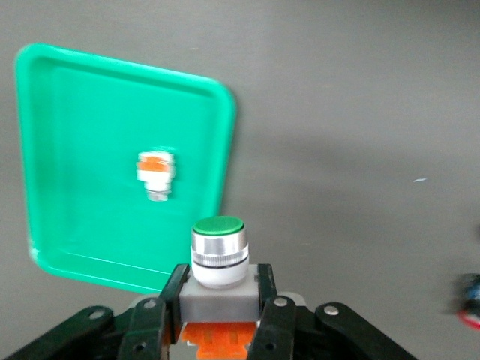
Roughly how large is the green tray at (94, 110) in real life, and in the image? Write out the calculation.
Physical size ≈ 26.8 cm
Edges: (22, 154), (220, 195)
Apparent size = √((220 - 22)² + (195 - 154)²) = 202 px
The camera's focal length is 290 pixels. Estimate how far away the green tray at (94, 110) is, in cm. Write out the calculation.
Distance = focal length · physical size / apparent size = 290 · 26.8 / 202 = 38.5 cm
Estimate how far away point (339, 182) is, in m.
0.396
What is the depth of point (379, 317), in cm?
46.9
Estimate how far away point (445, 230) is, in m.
0.409
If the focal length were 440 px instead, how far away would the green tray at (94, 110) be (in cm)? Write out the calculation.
Distance = focal length · physical size / apparent size = 440 · 26.8 / 202 = 58.4 cm
